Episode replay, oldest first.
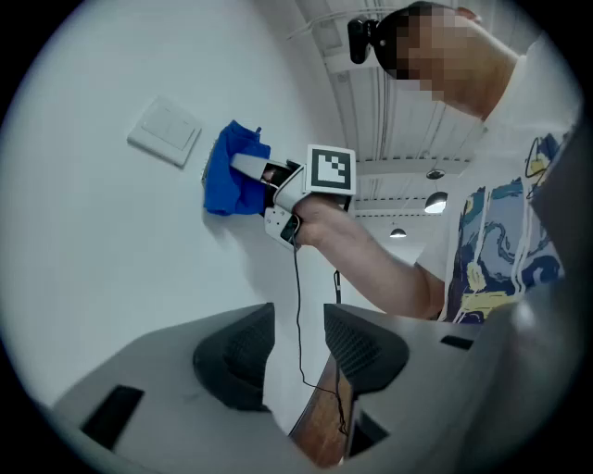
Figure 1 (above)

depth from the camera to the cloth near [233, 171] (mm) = 197
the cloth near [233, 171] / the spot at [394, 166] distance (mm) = 2936
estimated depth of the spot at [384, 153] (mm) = 2033
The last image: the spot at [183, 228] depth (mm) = 164
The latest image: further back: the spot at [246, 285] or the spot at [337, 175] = spot at [246, 285]
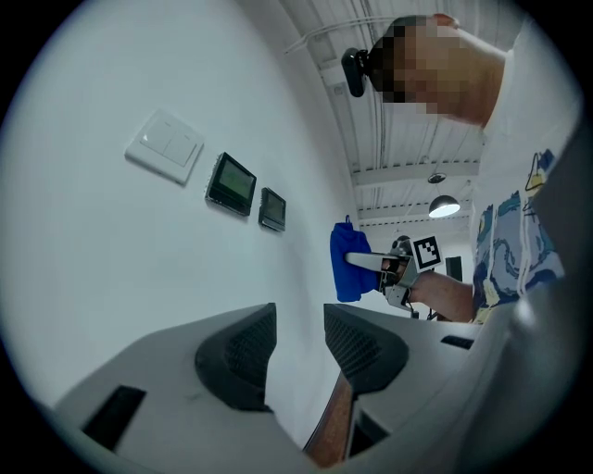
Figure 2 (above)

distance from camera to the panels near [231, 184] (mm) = 211
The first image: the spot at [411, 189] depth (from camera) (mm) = 2493
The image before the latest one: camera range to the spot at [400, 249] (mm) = 3359
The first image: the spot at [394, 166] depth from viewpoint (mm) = 2111
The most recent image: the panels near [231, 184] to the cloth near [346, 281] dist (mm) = 268
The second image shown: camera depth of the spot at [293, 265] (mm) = 371
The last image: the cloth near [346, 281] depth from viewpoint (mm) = 249
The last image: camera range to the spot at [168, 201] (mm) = 131
